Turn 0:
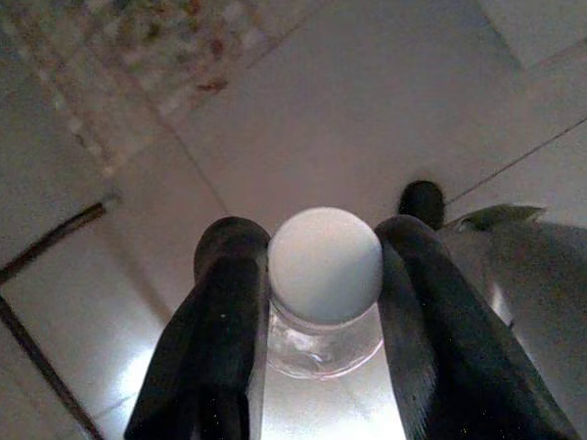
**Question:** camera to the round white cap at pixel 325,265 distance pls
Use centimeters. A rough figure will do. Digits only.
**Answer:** 9

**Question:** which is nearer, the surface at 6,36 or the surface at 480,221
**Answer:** surface at 480,221

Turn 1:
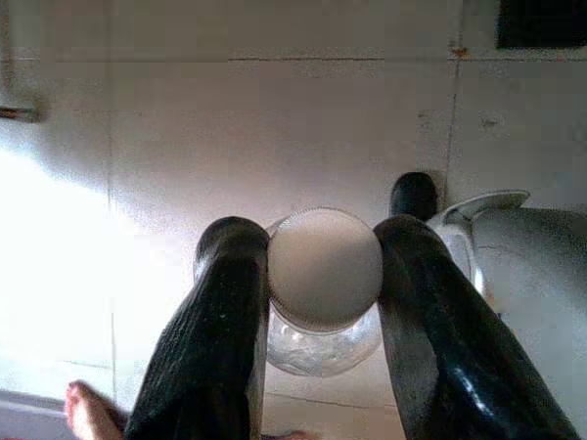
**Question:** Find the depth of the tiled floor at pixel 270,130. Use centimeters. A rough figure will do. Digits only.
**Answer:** 67

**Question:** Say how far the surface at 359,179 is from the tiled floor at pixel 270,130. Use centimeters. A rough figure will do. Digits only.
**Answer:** 17

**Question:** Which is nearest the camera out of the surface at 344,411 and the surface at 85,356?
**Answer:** surface at 344,411

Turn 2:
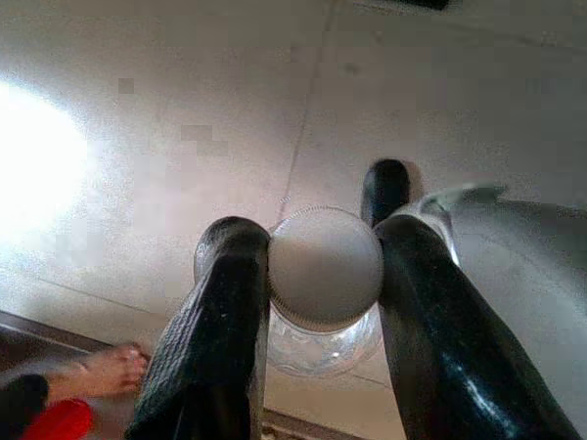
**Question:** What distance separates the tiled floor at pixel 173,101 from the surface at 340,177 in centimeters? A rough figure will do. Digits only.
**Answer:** 31

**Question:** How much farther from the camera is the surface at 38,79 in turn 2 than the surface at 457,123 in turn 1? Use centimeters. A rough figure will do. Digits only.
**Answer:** 9

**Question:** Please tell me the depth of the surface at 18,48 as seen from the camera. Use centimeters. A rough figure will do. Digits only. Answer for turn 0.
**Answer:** 73

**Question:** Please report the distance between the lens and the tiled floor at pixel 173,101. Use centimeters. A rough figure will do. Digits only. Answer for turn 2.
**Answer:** 67

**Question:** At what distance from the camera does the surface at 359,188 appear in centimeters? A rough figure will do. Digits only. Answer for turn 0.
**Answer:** 66

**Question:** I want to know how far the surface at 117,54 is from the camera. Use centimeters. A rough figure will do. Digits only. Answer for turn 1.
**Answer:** 70

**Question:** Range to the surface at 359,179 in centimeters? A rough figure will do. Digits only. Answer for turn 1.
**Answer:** 65

